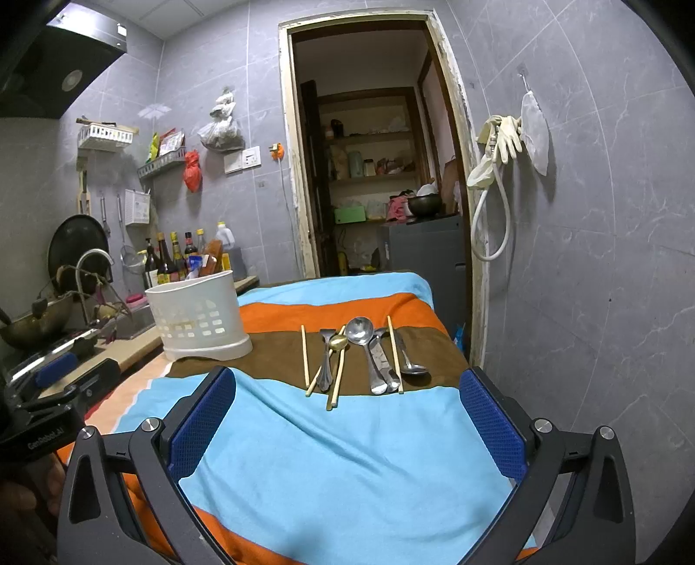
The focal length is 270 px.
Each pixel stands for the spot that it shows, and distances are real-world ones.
Q1. distance from the point at <201, 397> to the point at <287, 237>? Reply in plain English.
A1. Around 1.028 meters.

Q2. Give an estimate of the distance between the point at <378, 158> and the point at <476, 84>. Reply in plain English.
A2. The distance is about 1.421 meters.

Q3. How far from the point at <180, 139> is the point at <371, 387>? Reply in plain English.
A3. Close to 1.292 meters.

Q4. Which is at less depth: the point at <180, 139> or the point at <201, 397>? Reply in plain English.
A4. Pretty sure it's the point at <201, 397>.

Q5. Give me the range from the camera to the point at <287, 237>. Reply in plain English.
A5. It's about 1.059 meters away.

Q6. Of the two, the point at <378, 158> and the point at <371, 387>, which is closest to the camera? Reply in plain English.
A6. The point at <371, 387>, I think.

Q7. Range to the point at <476, 84>? Reply in plain English.
A7. Maybe 0.784 meters.

Q8. distance from camera to the point at <312, 483>? Reply in plain English.
A8. It's about 0.163 meters away.

